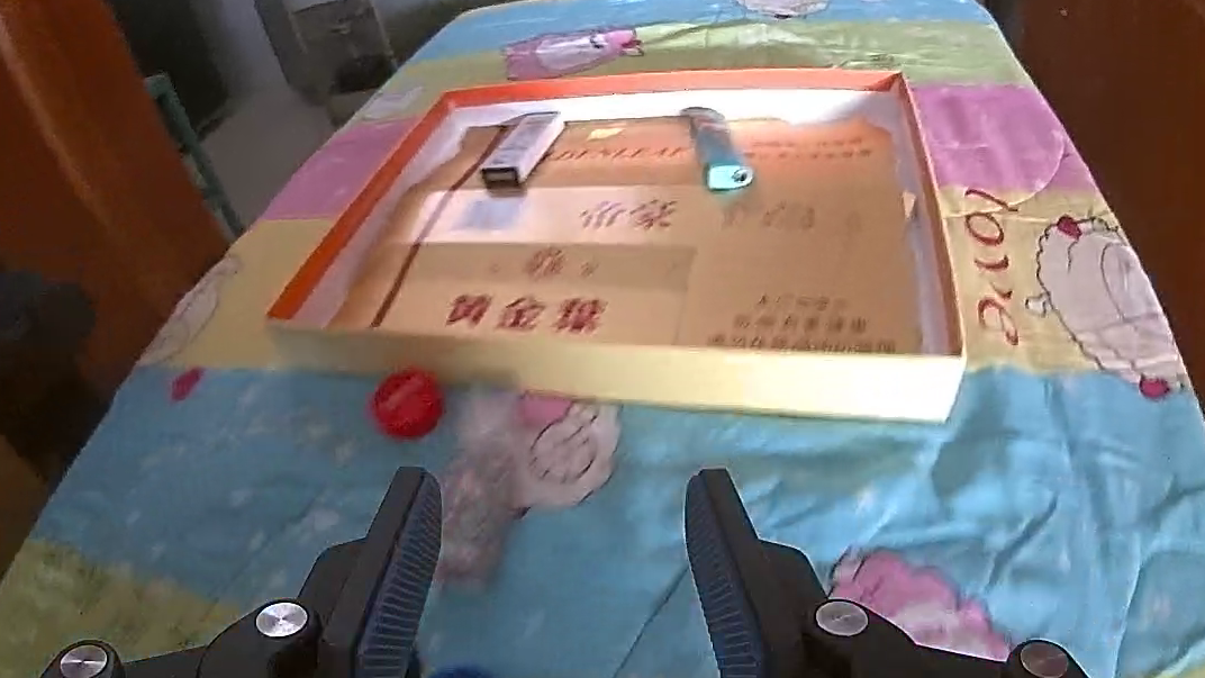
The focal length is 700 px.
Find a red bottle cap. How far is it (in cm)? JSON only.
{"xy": [408, 404], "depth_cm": 27.8}
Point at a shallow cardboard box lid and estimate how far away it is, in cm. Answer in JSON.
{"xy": [625, 374], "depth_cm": 25.5}
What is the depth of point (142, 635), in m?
0.222
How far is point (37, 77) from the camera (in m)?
0.283
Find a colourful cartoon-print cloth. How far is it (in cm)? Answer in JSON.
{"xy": [1008, 490], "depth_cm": 19.8}
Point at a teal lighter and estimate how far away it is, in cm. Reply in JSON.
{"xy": [718, 152], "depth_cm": 35.3}
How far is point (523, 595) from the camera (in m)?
0.216
